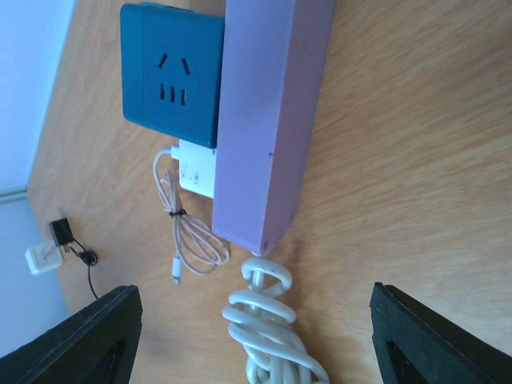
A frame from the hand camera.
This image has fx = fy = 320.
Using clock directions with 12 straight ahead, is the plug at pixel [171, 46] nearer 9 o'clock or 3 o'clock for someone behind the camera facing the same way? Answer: 9 o'clock.
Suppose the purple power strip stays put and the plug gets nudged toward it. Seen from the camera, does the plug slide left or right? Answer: Right.
